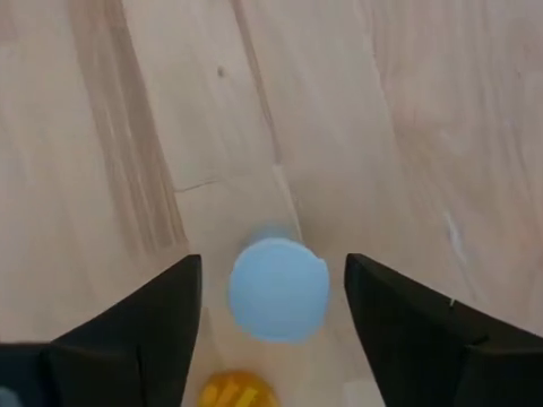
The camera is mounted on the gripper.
Looking through the camera, the surface at (164, 226) is about 15 centimetres away.
From the lens, the surface at (214, 293) is about 15 centimetres away.
Of the surface at (453, 325) and the surface at (466, 176), the one in front from the camera's view is the surface at (453, 325).
The camera is separated from the surface at (213, 185) by 15 centimetres.
In camera coordinates, the surface at (438, 148) has a depth of 15 centimetres.
